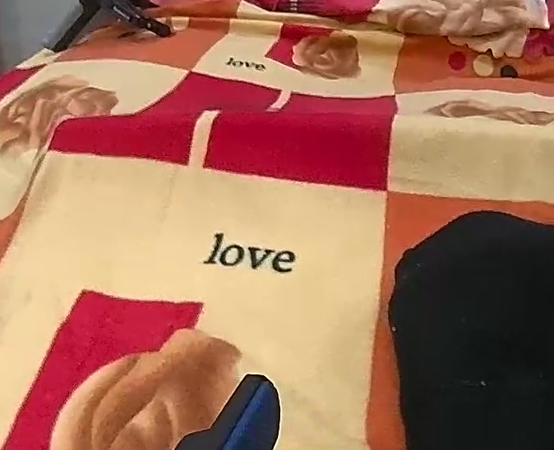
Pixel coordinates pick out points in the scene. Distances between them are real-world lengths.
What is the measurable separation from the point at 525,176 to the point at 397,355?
167mm

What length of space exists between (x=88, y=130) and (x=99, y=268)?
0.120 m

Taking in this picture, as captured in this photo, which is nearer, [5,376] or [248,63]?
[5,376]

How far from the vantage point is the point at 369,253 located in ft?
0.971

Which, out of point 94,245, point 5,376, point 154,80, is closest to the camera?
point 5,376

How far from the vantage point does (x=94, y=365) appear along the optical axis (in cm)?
26.2

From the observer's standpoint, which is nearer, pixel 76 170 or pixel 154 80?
pixel 76 170

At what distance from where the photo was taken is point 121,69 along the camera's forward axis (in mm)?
652

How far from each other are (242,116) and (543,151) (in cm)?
20.7

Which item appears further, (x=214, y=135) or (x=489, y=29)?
(x=489, y=29)

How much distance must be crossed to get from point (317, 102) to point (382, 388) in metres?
0.413

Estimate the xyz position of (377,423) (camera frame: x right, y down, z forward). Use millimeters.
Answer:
(43, 91, 218)

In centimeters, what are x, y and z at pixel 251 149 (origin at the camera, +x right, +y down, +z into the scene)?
(-1.8, -5.1, 34.6)

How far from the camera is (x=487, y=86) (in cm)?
58.8

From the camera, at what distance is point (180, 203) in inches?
13.51

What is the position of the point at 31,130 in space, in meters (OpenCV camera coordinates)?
(-0.291, -0.106, 0.538)

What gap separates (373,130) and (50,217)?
0.779ft

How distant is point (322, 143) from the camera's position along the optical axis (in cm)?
33.5

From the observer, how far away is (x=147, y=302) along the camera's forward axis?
0.966 ft

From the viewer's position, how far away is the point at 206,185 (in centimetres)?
34.6

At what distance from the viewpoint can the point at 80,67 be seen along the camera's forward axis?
0.669 metres

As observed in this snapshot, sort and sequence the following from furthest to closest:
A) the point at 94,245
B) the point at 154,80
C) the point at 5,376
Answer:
the point at 154,80 → the point at 94,245 → the point at 5,376

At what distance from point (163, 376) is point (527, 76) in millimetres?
700
